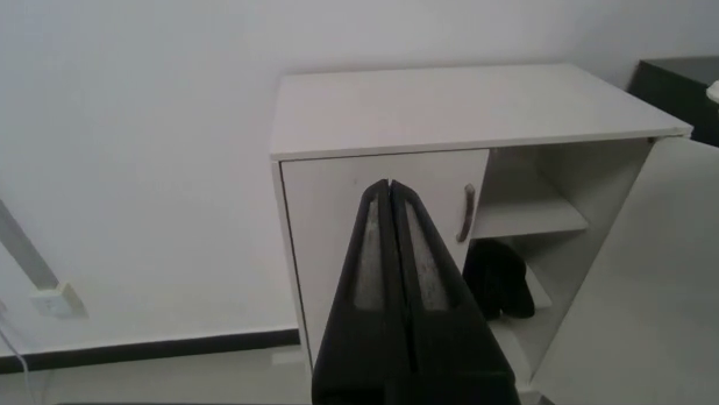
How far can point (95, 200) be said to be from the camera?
0.652 meters

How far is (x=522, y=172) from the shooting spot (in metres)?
0.691

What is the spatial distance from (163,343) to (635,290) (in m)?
0.929

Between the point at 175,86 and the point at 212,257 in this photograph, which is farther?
the point at 212,257

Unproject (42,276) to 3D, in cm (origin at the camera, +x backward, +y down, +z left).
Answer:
(-72.2, 14.1, 60.5)

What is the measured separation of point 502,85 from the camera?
51.8 centimetres

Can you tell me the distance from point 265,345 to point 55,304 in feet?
1.436

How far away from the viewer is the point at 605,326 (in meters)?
0.574

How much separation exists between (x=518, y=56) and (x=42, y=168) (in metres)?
0.777

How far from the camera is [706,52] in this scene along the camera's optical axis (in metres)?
0.650

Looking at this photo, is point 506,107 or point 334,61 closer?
point 506,107

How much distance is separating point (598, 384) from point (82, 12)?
0.945 meters

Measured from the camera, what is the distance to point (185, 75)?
0.554m

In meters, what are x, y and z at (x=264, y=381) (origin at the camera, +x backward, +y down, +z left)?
(-0.874, 0.412, 0.219)

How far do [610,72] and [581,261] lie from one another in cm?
32.4

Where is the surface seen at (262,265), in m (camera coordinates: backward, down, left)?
(-0.782, 0.129, 0.199)

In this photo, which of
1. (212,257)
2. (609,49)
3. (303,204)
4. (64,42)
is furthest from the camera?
(212,257)

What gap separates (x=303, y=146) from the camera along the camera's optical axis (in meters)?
0.364

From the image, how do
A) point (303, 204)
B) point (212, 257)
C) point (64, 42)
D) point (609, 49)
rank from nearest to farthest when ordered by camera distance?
point (303, 204), point (64, 42), point (609, 49), point (212, 257)

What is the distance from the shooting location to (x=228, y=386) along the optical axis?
866mm

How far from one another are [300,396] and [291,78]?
2.239 feet

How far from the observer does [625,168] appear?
1.617 ft
